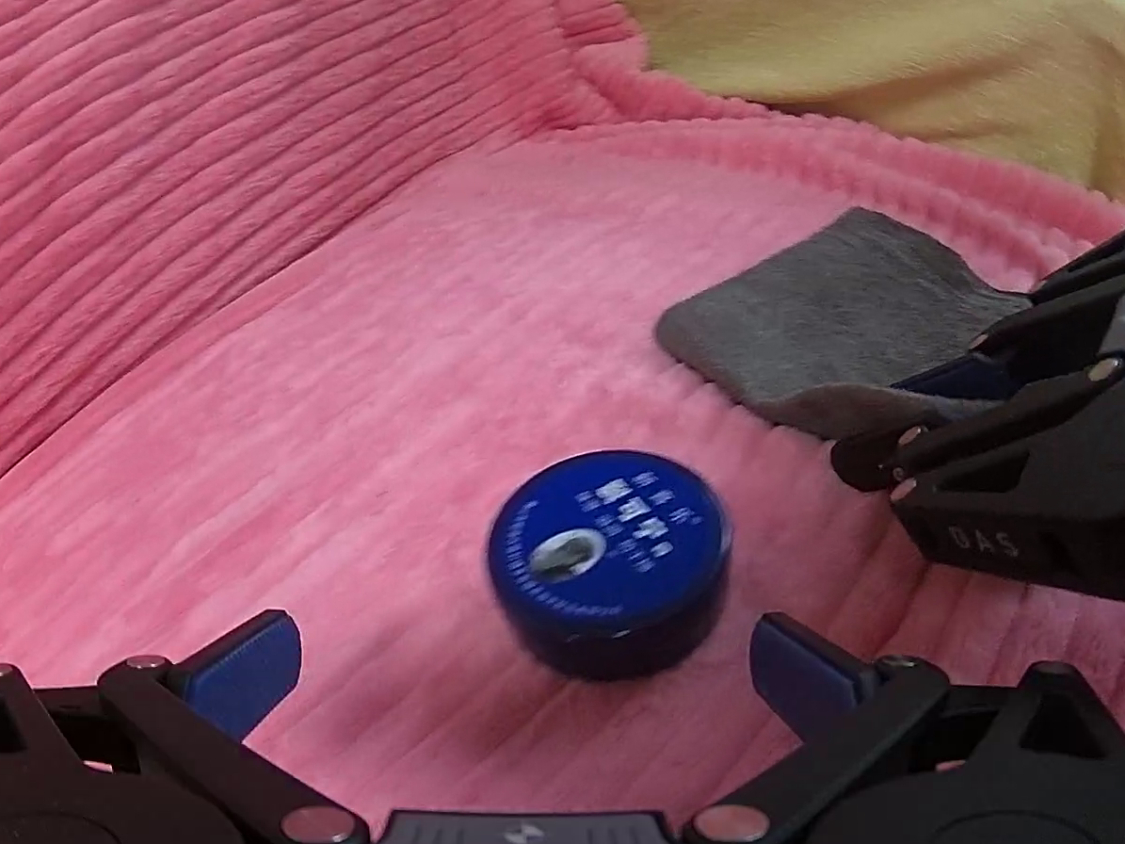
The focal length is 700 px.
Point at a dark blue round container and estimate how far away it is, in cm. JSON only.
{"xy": [612, 552], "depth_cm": 17.7}
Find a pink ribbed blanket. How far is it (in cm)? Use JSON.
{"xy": [231, 207], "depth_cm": 36.5}
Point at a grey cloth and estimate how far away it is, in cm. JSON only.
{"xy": [811, 339], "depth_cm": 24.1}
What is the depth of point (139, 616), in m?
0.218
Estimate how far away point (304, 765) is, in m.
0.167
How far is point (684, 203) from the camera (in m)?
0.377
